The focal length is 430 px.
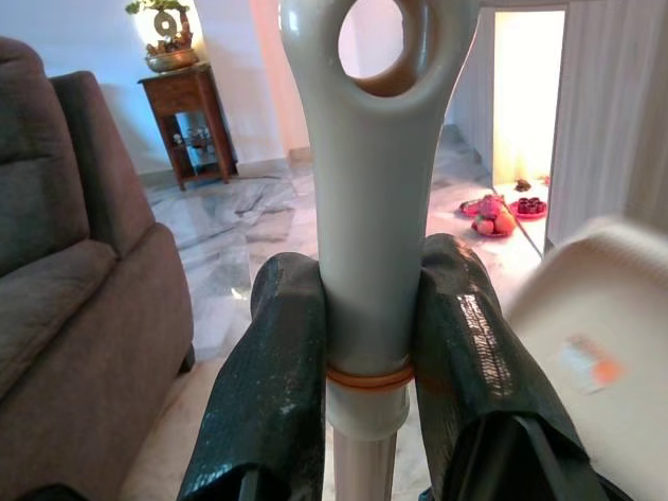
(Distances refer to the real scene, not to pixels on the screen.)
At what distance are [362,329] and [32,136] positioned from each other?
93.8 cm

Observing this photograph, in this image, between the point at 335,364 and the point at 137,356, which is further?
the point at 137,356

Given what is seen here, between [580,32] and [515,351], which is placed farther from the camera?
[580,32]

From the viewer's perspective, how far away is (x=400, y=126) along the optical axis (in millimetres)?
64

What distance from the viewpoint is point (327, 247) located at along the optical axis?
8.0cm

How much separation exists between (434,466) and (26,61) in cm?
101.5

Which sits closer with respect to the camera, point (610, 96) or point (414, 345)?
point (414, 345)

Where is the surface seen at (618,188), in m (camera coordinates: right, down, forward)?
(0.627, -0.137, 0.940)

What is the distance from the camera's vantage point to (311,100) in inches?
2.57

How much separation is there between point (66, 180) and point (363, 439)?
91.5cm

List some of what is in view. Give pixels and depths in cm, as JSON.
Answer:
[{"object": "grey handle", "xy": [367, 210], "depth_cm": 7.1}]

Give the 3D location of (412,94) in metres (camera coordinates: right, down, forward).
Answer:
(0.012, -0.023, 0.063)

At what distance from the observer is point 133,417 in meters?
0.887

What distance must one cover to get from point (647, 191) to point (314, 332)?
3.500 ft

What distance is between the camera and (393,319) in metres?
0.083

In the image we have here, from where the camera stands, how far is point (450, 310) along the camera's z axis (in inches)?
2.84

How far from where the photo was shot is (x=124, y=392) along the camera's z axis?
856mm

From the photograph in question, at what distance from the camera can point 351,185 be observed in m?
0.070
